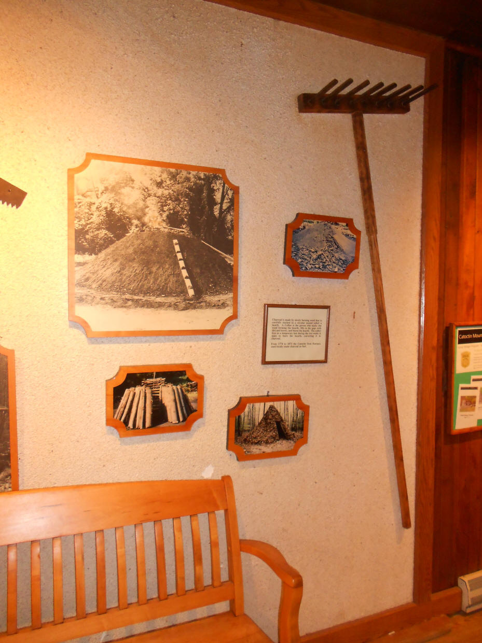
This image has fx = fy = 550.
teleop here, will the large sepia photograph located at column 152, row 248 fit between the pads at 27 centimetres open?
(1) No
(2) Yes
1
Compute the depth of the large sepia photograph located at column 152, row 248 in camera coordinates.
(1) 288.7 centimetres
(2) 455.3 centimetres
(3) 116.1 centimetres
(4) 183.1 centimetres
4
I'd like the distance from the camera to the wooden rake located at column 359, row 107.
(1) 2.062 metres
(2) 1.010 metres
1
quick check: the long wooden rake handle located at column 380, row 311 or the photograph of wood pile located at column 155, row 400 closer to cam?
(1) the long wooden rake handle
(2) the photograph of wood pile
2
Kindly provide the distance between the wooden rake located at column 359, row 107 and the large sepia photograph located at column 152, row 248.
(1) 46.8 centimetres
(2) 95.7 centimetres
2
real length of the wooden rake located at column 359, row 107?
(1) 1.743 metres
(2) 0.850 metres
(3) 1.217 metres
1
